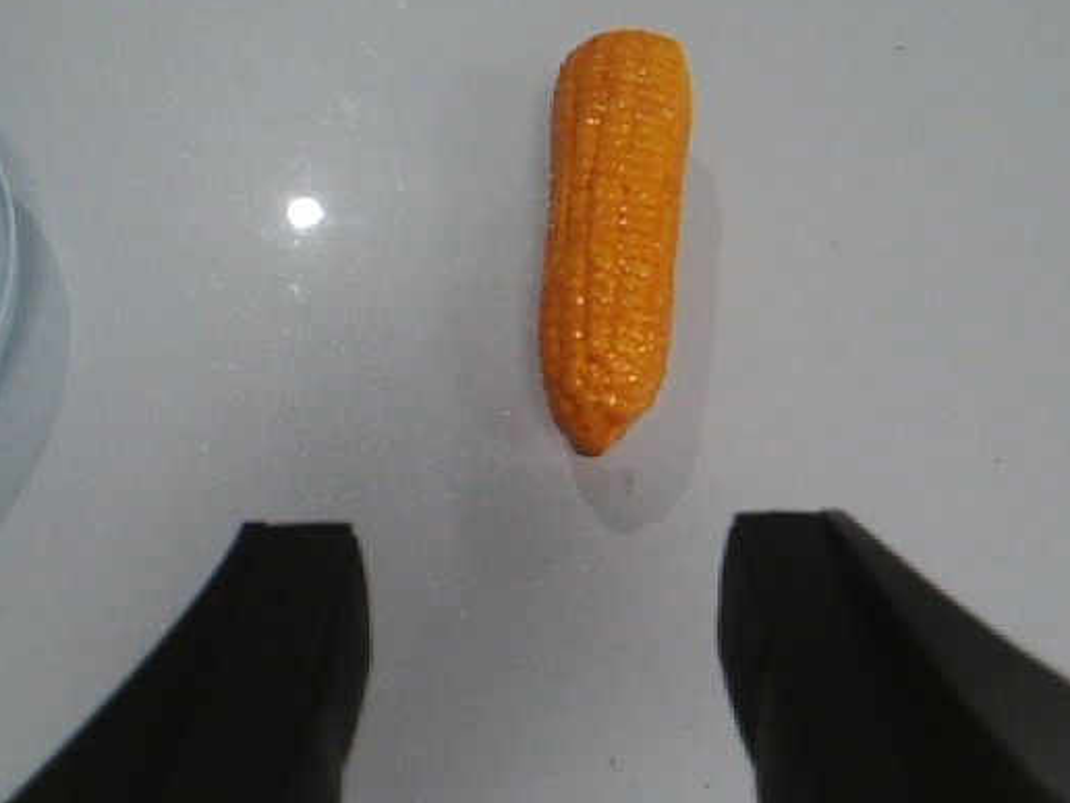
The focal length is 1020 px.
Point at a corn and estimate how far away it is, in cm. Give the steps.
Pixel: (621, 127)
Endpoints: (600, 454), (627, 31)
Size in pixels = √((627 - 600)² + (454 - 31)²) = 424 px
Physical size ≈ 13.1 cm
Distance from the camera = focal length · physical size / size in pixels = 1020 · 13.1 / 424 = 31.5 cm
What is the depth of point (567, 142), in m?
0.308
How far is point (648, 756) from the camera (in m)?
0.272
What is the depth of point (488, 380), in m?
0.317
